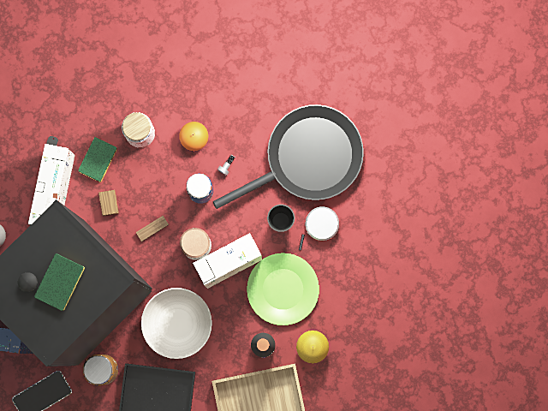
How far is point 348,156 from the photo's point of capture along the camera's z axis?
15.166 ft

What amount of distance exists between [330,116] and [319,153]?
0.10 m

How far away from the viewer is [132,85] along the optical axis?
4.64 meters

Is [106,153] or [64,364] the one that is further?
[106,153]

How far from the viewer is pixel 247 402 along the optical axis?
4.57 m

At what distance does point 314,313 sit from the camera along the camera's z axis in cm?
459.3

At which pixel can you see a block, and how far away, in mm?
[109, 203], 4590 mm

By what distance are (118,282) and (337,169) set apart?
32.49 inches

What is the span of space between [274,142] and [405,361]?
0.64 meters

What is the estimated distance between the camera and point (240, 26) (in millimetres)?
4654

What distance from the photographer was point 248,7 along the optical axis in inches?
183.40

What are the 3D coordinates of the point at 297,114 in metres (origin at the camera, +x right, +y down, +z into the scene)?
(0.059, -0.229, 4.606)

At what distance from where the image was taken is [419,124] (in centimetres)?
463.3

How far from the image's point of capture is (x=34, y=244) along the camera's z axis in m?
4.02

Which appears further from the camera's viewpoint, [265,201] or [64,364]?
[265,201]

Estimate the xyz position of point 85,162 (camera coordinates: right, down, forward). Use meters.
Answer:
(-0.474, -0.108, 4.598)

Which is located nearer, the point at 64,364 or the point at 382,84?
the point at 64,364

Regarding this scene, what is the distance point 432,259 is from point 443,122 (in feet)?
1.13

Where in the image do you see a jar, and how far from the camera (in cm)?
(100, 370), 443.6 cm
